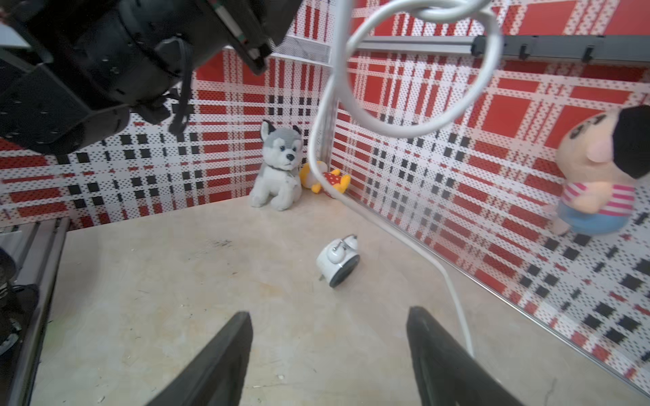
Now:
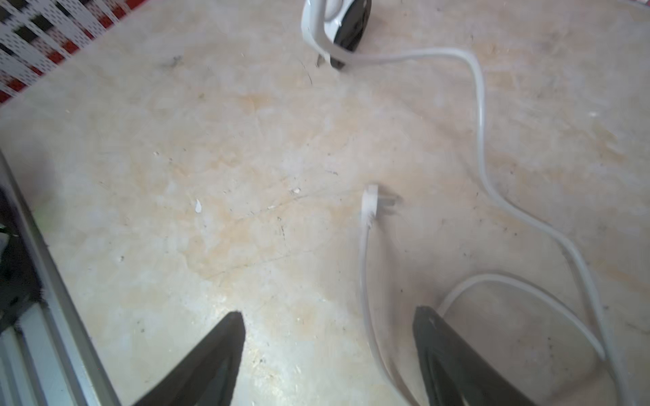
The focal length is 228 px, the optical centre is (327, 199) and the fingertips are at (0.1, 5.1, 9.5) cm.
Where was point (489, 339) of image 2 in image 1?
out of view
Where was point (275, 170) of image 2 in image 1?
[269, 352]
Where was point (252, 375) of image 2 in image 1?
out of view
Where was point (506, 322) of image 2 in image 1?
out of view
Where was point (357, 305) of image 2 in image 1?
out of view
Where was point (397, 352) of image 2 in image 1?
out of view
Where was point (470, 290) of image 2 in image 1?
out of view
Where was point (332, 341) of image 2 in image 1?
out of view
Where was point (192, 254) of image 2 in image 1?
out of view
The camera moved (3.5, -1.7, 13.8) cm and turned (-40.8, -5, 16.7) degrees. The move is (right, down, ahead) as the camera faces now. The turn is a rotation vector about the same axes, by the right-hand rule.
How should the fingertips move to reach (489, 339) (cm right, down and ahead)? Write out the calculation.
Same point in image 1: out of view, so can't triangulate
Depth by eye ~ 19.4 cm
Right of the camera ~ 13.8 cm
Down from the camera ~ 11.1 cm
From the fingertips = (right, down, depth) - fingertips = (13.8, 11.1, 19.4) - (0.1, 5.1, 9.5) = (13.7, 6.0, 9.9) cm
Between the fingers? no
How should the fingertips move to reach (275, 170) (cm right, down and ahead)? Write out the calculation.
Same point in image 1: (269, 352)
Lens distortion: small, but non-square pixels can throw off triangulation
Depth by eye ~ 27.5 cm
Right of the camera ~ -6.3 cm
Down from the camera ~ -3.3 cm
From the fingertips = (right, down, depth) - fingertips = (-6.3, -3.3, 27.5) - (0.1, 5.1, 9.5) = (-6.4, -8.4, 18.0) cm
Between the fingers? no
